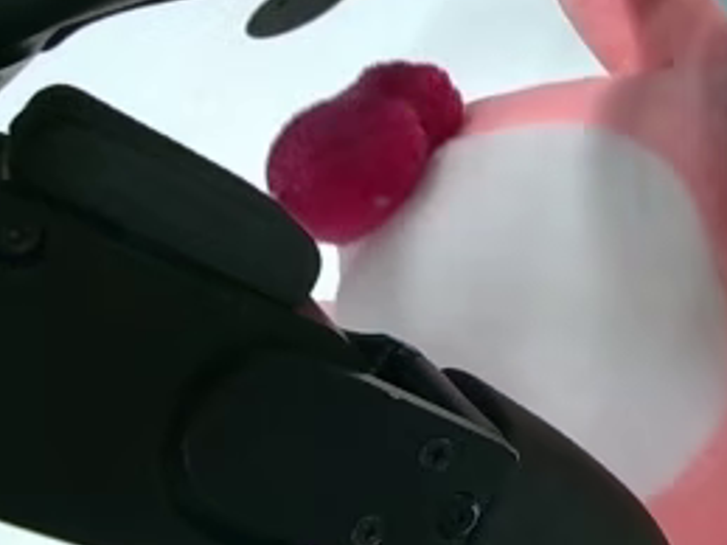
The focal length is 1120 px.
camera depth of the spot at pixel (26, 360) (cm) = 8.7
the spot at pixel (501, 248) depth estimate (cm) = 15.9
depth of the spot at pixel (234, 248) (cm) = 9.8
the spot at pixel (268, 127) vs the spot at pixel (195, 338) closest = spot at pixel (195, 338)
